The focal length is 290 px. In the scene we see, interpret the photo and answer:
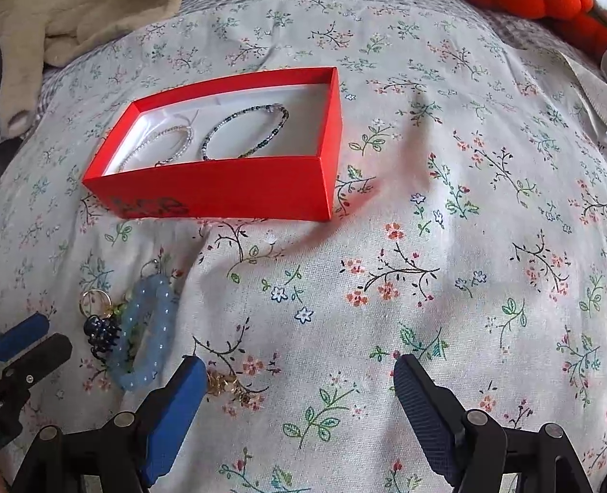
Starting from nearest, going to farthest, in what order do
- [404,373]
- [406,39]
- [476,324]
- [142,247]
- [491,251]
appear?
[404,373] < [476,324] < [491,251] < [142,247] < [406,39]

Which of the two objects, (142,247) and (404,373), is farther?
(142,247)

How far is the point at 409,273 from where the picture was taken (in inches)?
6.47

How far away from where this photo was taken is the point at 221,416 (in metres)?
0.135

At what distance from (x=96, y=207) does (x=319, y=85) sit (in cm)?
21.0

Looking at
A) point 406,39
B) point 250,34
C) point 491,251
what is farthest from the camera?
point 250,34

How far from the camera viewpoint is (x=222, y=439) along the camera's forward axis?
0.127m

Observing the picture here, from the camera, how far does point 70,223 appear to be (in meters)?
0.223

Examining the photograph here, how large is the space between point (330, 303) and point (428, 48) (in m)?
0.349

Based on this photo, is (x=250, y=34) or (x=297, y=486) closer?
(x=297, y=486)

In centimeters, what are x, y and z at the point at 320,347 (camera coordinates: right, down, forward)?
(0.9, 5.4, 15.1)

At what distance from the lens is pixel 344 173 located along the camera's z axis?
203mm

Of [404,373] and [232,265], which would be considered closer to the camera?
[404,373]

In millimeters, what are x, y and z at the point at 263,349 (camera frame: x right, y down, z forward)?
(-22, 56, 153)

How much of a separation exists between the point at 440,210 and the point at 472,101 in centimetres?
15.4

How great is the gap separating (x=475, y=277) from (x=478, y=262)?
11 millimetres

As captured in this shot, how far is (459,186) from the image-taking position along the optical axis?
0.189 m

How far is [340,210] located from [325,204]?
0.025 metres

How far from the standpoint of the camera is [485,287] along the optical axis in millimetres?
154

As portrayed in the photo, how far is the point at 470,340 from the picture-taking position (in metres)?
0.141

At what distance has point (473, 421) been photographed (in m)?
0.061

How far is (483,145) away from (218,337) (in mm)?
249

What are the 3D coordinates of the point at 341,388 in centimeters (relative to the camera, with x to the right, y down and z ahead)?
(2.0, 7.3, 14.0)
